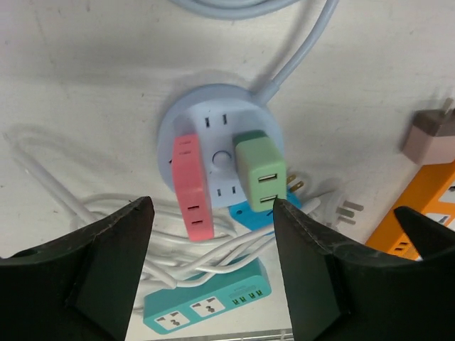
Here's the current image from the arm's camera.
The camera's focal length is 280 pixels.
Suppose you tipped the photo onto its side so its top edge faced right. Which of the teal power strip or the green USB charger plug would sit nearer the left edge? The teal power strip.
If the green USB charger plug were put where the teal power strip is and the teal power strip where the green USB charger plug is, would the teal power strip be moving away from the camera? No.
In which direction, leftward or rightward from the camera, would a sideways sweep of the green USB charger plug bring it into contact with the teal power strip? Leftward.
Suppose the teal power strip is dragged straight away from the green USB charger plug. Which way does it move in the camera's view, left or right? Left.
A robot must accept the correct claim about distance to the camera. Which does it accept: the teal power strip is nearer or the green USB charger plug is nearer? The green USB charger plug is nearer.
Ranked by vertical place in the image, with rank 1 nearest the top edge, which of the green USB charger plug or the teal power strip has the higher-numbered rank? The teal power strip.
